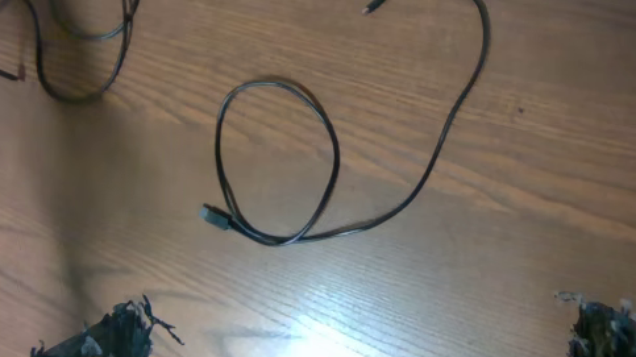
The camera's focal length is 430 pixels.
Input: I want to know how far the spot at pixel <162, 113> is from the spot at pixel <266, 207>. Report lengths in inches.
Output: 6.7 inches
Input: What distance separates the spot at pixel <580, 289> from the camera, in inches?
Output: 14.4 inches
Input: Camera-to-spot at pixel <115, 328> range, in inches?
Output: 3.4 inches
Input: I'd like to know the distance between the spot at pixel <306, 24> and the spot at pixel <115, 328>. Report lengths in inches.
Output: 16.8 inches
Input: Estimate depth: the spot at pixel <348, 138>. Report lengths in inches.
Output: 17.5 inches
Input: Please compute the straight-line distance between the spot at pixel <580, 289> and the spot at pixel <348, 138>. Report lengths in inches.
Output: 10.3 inches
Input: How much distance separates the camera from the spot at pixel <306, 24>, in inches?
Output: 18.4 inches
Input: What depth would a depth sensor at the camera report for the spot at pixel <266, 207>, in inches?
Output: 18.3 inches
